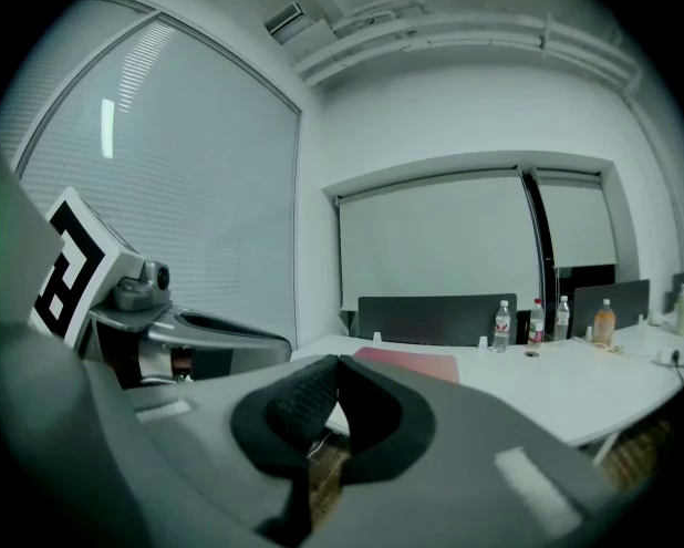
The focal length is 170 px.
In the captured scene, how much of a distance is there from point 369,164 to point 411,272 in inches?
29.48

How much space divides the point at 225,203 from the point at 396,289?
1.011 meters

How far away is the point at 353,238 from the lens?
3.841 ft

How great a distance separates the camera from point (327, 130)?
1.148 metres

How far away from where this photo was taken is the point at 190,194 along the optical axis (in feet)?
1.438

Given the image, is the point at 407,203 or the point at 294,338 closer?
the point at 294,338

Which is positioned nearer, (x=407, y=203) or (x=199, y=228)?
(x=199, y=228)

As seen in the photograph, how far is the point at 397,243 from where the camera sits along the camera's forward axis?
1026mm

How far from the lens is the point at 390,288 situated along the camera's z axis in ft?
3.419

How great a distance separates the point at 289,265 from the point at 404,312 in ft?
2.135

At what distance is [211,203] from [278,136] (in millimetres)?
620

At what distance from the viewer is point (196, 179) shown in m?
0.448

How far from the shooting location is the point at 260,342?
0.109 m

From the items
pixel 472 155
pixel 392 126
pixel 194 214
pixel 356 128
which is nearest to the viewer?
pixel 194 214

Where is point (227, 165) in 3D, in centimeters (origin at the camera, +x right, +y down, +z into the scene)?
(-48.6, -46.1, 55.0)

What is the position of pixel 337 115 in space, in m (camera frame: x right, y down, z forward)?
(-0.037, -1.361, 1.113)

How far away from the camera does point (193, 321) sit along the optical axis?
108 mm

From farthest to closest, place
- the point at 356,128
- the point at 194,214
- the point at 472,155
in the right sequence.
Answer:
1. the point at 356,128
2. the point at 472,155
3. the point at 194,214

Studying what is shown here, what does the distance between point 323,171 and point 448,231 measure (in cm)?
96.1

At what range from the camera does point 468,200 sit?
0.822 m

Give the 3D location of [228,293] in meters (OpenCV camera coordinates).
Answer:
(-0.439, 0.079, 0.572)

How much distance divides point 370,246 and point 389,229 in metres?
0.166

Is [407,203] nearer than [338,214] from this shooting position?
Yes
